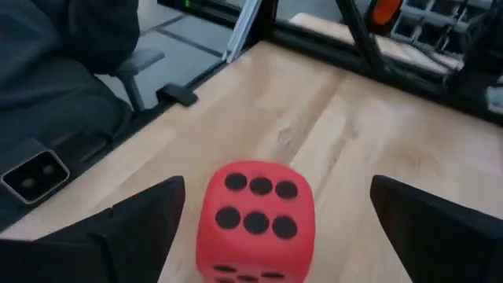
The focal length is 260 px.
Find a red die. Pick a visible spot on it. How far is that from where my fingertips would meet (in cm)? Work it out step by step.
Where the fingertips would meet: pixel (277, 186), depth ≈ 10.9 cm
Red die: pixel (255, 233), depth ≈ 16.2 cm
Forward = object depth − fingertip depth = 16.2 − 10.9 = 5.3 cm
Right of the fingertips ≈ -0.8 cm
Down from the fingertips ≈ 3.9 cm
Distance = √(forward² + right² + down²) = √(5.3² + (-0.8)² + 3.9²) = 6.6 cm
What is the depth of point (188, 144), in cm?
31.7
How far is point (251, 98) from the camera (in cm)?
38.8
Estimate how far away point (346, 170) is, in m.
0.306
